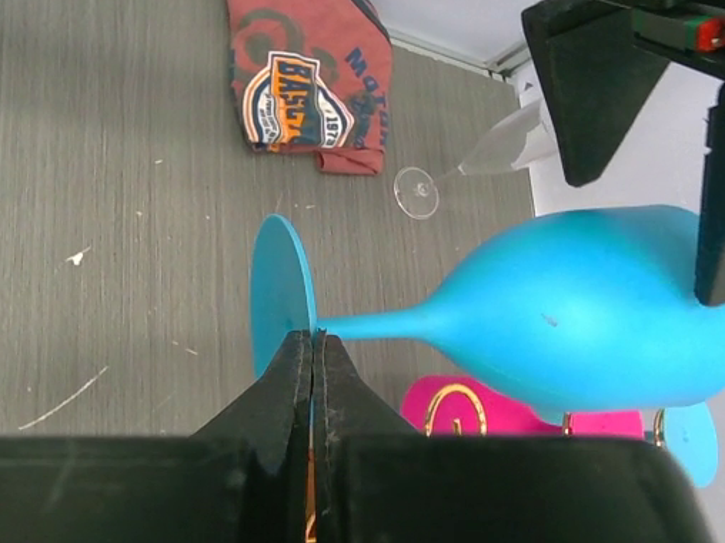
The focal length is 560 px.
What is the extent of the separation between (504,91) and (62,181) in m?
0.637

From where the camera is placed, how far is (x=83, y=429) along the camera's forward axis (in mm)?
436

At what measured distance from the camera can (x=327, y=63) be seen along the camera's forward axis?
2.067 feet

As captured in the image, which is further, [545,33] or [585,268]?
[545,33]

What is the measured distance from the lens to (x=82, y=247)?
18.34 inches

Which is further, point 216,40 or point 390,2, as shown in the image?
point 390,2

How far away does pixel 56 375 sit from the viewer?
1.422 feet

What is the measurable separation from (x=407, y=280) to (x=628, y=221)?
0.457 metres

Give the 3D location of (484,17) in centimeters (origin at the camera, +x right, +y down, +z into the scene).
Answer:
(16.9, -35.5, 79.7)

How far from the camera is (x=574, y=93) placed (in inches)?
9.30

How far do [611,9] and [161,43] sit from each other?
18.19 inches

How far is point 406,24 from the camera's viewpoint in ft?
2.617

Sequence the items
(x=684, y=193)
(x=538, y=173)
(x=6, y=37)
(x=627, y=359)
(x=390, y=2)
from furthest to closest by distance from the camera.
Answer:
1. (x=538, y=173)
2. (x=390, y=2)
3. (x=684, y=193)
4. (x=6, y=37)
5. (x=627, y=359)

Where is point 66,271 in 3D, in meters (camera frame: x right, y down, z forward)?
(-0.250, 0.000, 0.454)

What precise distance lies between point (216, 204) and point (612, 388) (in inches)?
17.05

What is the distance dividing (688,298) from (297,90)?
19.39 inches

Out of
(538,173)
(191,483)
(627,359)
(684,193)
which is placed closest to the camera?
(191,483)

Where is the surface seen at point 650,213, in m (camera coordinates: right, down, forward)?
(0.108, -0.022, 0.218)

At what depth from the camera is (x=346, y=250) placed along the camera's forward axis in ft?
2.048

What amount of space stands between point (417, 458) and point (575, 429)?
359 mm

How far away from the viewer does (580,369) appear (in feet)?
0.616

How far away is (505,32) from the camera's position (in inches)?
32.80
